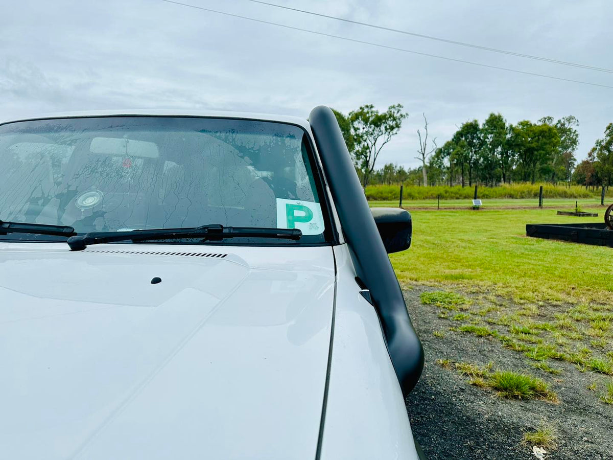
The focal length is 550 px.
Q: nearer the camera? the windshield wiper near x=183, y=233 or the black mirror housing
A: The windshield wiper
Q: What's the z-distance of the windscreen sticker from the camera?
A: 5.5 feet
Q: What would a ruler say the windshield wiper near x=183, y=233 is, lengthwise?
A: 2.2 feet
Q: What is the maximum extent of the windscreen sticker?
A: 0.5 feet
